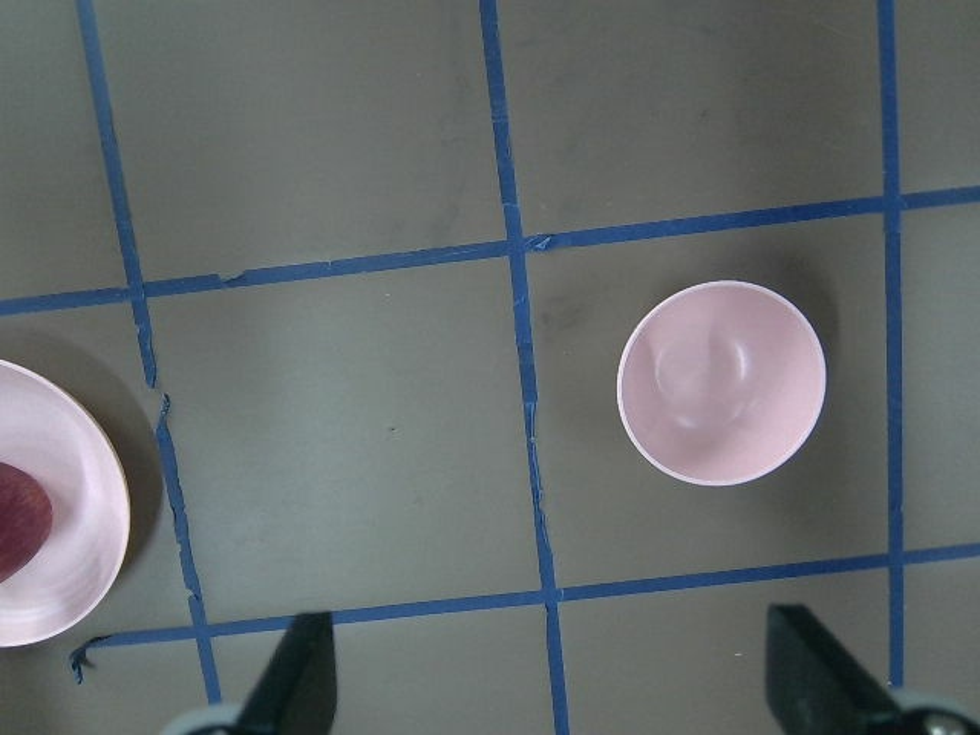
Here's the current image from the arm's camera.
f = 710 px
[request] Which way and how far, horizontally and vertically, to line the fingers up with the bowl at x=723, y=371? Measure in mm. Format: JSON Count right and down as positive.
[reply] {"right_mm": 131, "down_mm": -26}
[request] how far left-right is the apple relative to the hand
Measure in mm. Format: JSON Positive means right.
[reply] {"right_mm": -303}
